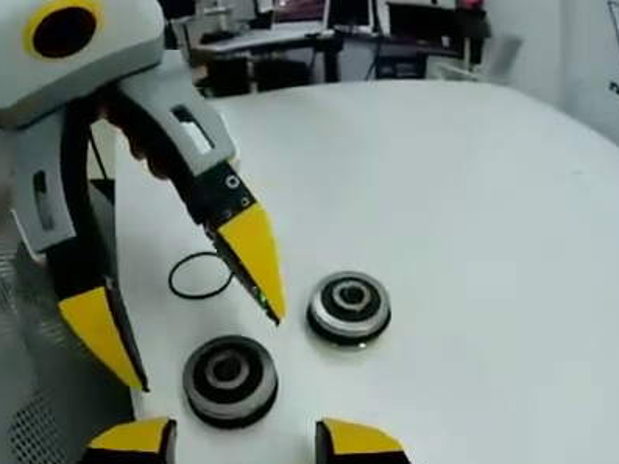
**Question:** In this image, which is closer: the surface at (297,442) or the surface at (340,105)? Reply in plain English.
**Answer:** The surface at (297,442) is nearer.

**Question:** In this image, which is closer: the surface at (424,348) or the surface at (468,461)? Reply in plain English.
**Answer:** The surface at (468,461) is nearer.

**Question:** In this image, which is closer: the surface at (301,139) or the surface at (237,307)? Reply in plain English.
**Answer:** The surface at (237,307) is nearer.

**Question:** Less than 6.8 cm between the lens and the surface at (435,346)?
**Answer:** No.

